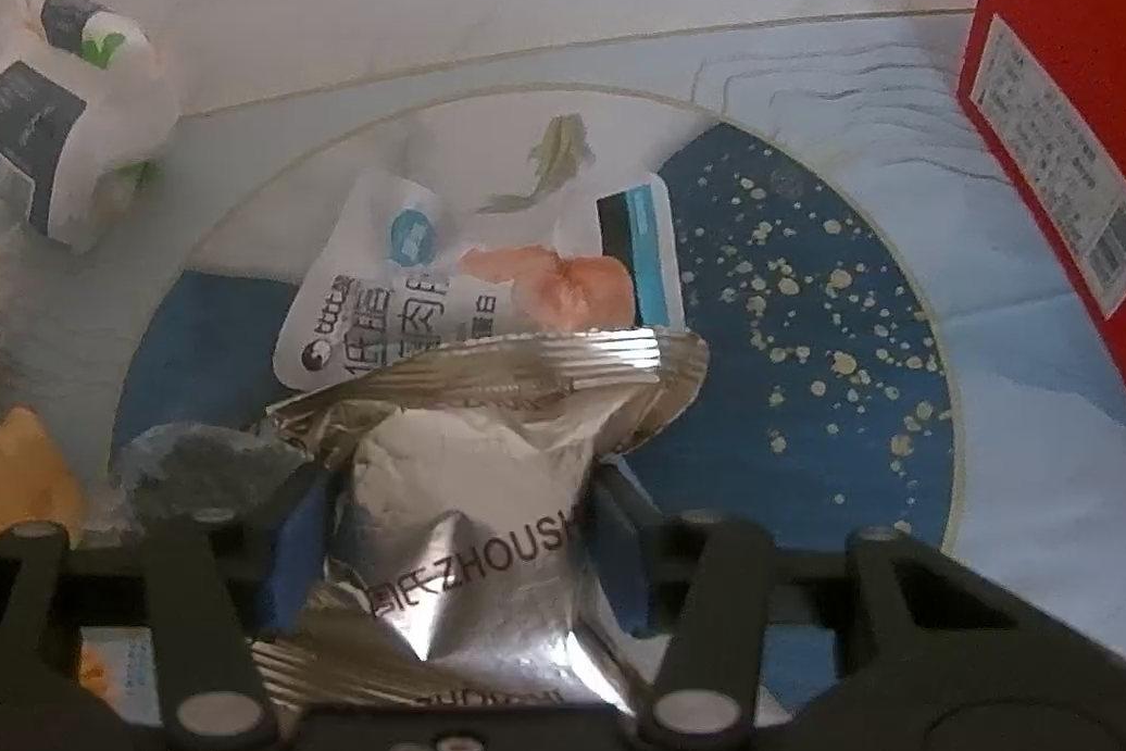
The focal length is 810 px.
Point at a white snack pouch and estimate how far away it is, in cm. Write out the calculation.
Position in the image: (410, 277)
Edges: (300, 287), (672, 225)
Apparent span = √((672 - 300)² + (287 - 225)²) = 377 px
Physical span ≈ 10.7 cm
Depth = focal length × physical span / apparent span = 810 × 10.7 / 377 = 23.0 cm
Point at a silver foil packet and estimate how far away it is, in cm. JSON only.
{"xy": [464, 449], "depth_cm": 13.5}
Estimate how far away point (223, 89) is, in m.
0.32
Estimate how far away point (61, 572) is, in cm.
7.8
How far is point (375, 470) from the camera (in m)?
0.14
